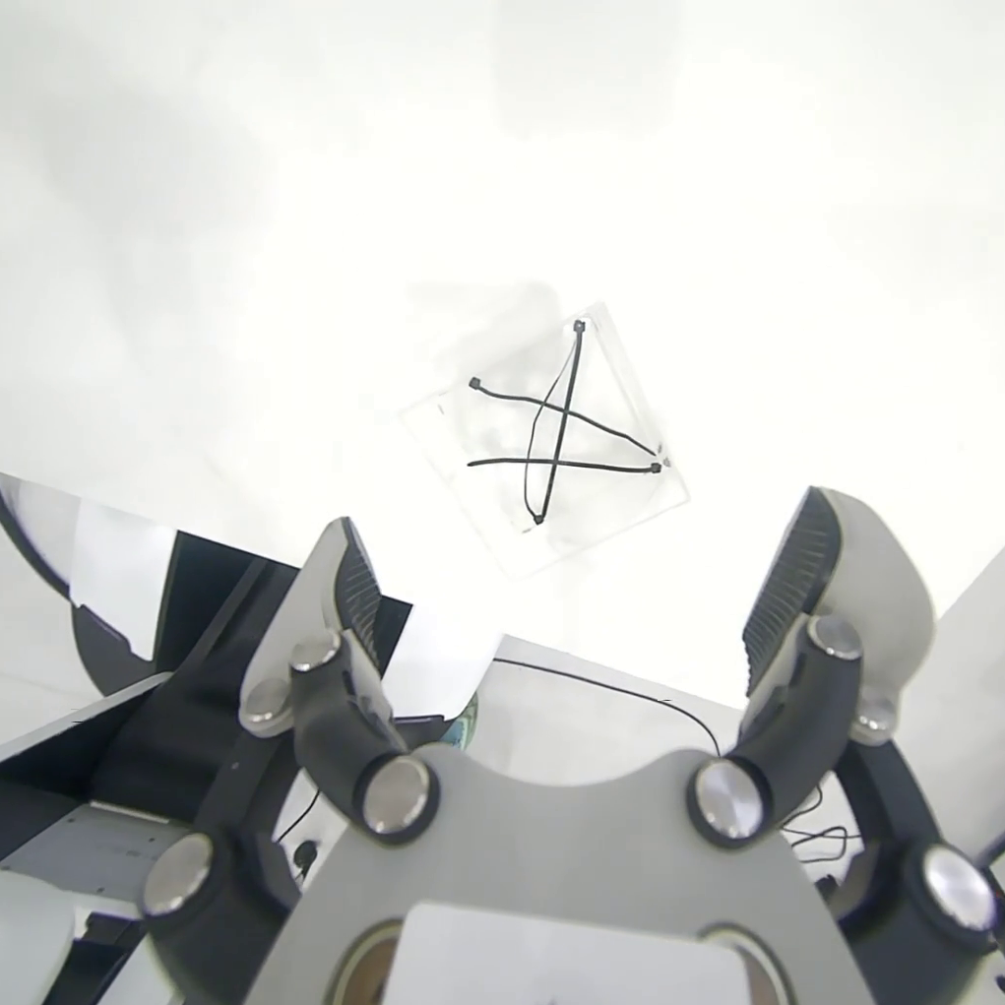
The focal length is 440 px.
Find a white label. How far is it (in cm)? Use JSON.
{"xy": [468, 973], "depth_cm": 4.2}
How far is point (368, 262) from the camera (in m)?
0.19
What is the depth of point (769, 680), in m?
0.08
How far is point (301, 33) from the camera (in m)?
0.16
